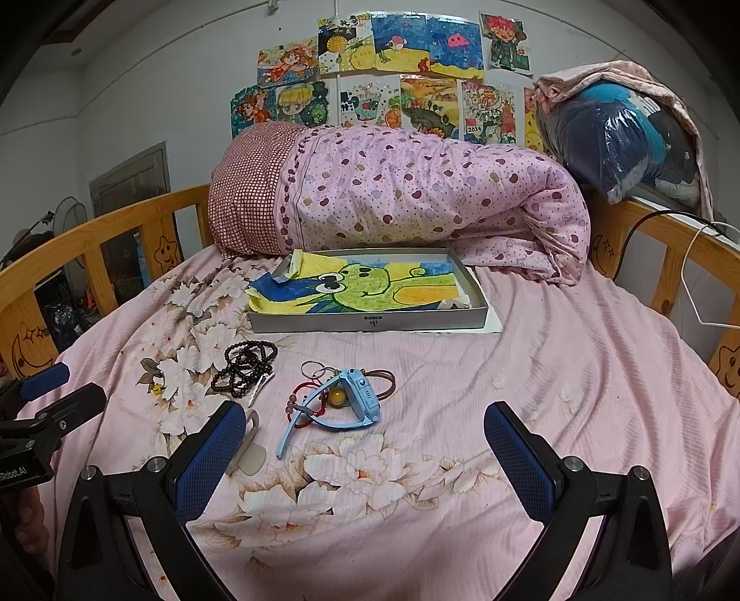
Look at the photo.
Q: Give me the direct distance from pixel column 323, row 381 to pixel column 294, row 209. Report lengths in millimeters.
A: 408 mm or so.
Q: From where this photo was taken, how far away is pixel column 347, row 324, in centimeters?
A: That's 38.8 cm.
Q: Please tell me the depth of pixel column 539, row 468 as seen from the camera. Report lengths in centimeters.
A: About 6.3 cm.
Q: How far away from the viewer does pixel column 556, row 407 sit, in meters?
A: Close to 0.237 m.
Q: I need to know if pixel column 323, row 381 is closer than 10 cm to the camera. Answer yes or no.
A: No.
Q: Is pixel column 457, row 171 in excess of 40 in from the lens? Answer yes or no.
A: No.
